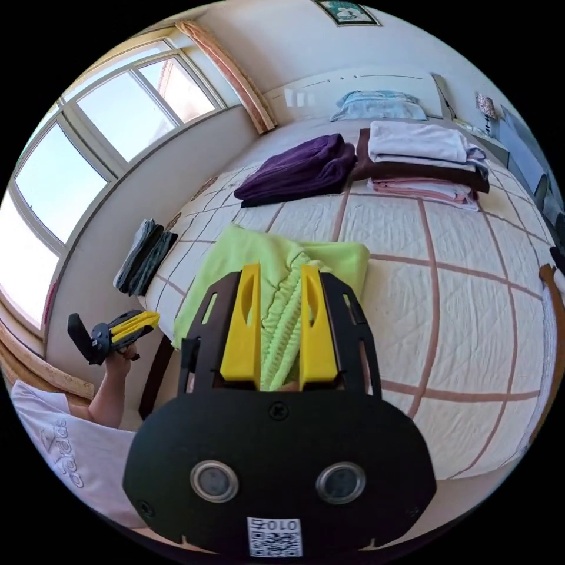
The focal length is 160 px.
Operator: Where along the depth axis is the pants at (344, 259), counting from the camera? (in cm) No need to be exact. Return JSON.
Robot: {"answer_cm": 25}
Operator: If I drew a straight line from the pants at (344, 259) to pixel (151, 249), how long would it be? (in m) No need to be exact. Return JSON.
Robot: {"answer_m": 0.85}
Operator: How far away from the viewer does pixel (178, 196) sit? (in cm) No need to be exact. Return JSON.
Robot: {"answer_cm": 101}
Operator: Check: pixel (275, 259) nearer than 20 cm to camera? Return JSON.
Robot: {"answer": false}
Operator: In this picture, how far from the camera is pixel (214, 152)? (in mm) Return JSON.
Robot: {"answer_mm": 1103}
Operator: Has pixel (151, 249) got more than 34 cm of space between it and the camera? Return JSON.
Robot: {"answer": true}
